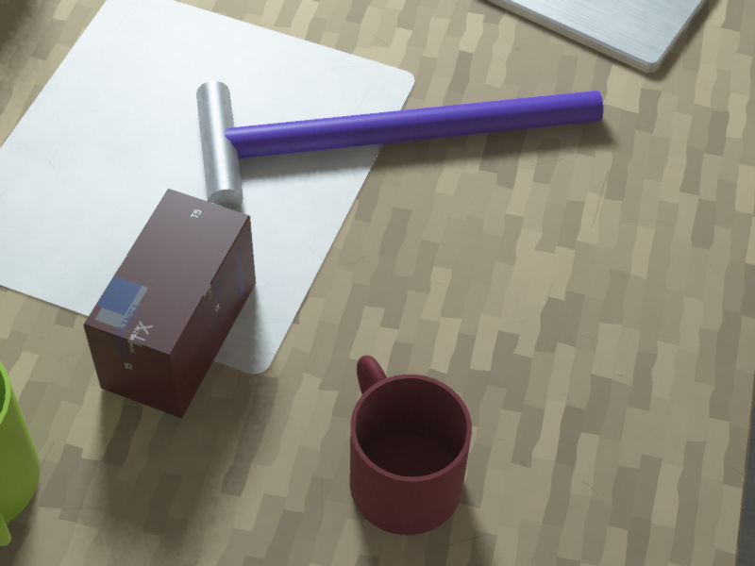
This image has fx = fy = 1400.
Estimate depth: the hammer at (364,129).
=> Approx. 42.7 inches.
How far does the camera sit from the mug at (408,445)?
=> Approx. 37.4 inches.
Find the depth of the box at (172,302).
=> Approx. 36.1 inches.
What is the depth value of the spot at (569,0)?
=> Approx. 46.7 inches.
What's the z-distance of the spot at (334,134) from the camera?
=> Approx. 42.6 inches.
